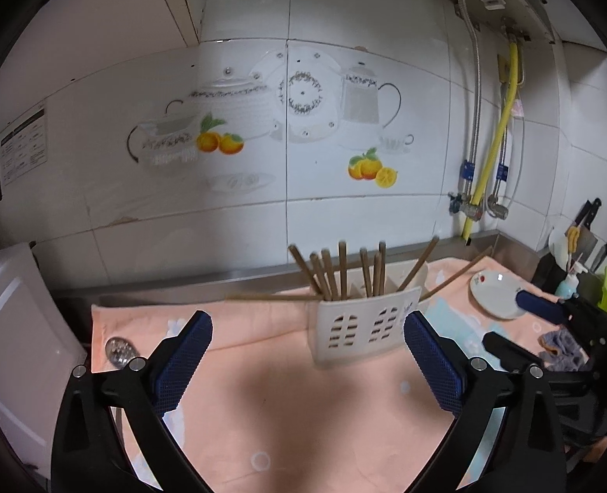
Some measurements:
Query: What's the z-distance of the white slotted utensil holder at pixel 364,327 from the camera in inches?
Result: 12.1 in
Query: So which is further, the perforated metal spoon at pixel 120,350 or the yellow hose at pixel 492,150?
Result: The yellow hose
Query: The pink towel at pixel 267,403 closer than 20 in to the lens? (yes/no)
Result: Yes
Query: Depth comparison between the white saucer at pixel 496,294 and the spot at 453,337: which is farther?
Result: The white saucer at pixel 496,294
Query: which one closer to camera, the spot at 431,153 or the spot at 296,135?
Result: The spot at 296,135
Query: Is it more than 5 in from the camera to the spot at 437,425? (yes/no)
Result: Yes
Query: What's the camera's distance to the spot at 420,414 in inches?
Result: 9.7 in
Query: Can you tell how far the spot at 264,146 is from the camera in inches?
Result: 12.2 in
